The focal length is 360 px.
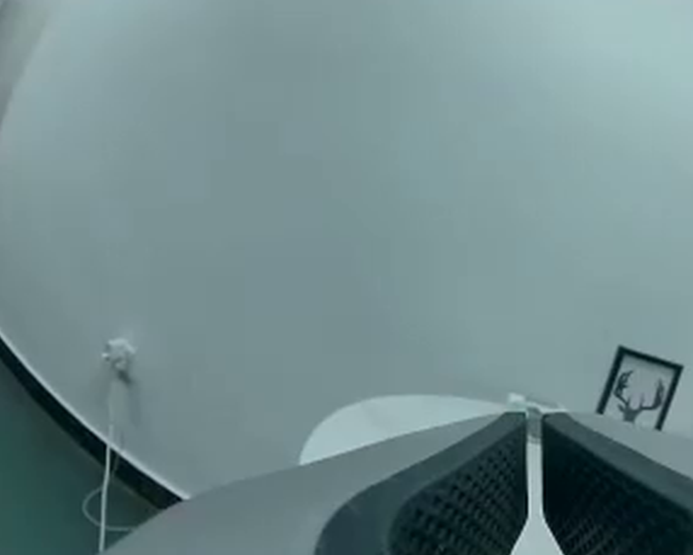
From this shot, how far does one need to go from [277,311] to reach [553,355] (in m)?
0.674

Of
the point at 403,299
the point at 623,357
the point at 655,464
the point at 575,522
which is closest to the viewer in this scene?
the point at 655,464

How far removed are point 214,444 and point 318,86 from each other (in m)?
0.993

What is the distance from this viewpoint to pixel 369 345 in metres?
0.894

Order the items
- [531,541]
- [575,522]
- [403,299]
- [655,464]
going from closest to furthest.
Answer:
[655,464] → [575,522] → [531,541] → [403,299]

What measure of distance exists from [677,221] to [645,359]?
36.5cm

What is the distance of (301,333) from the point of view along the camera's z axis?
0.956 m

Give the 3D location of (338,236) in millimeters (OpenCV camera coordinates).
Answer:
(-22, -97, 914)

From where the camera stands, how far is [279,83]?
0.975 meters

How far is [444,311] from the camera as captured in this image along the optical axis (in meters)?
0.826

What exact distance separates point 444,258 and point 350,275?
228 millimetres

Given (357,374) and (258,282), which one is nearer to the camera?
(357,374)

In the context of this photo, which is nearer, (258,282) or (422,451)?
(422,451)

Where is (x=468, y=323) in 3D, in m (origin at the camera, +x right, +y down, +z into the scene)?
(0.267, 0.110, 0.807)

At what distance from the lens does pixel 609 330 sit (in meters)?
0.686

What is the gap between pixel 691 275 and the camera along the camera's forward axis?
0.599 metres

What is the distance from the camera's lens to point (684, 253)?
0.604 meters

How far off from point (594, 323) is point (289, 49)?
1075 millimetres

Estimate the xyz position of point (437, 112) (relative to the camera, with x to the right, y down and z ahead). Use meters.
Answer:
(0.193, -0.396, 0.820)

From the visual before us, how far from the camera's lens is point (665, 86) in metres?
0.596

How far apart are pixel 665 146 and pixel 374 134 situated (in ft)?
2.413

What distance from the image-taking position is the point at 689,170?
0.586 m

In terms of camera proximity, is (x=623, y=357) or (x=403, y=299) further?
(x=403, y=299)
